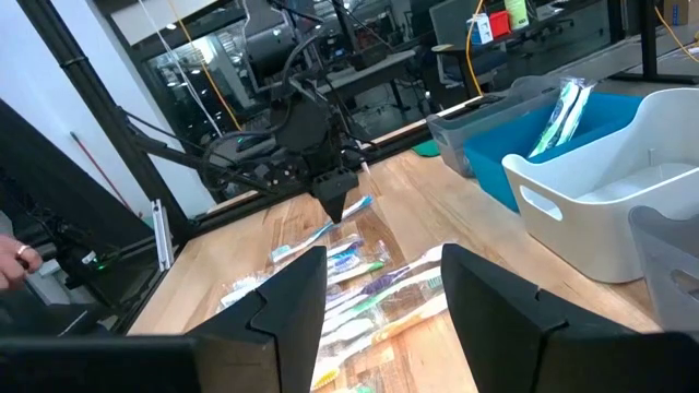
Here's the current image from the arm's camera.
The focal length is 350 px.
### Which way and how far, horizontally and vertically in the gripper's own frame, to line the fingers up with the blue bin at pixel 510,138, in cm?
Right: 20.3cm and down: 3.9cm.

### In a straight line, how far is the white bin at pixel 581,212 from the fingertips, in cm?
21.1cm.

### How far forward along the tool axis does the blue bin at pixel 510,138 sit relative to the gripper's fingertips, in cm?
39.2cm.

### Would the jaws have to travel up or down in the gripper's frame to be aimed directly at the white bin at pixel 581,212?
Down.

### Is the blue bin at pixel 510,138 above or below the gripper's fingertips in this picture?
Above.

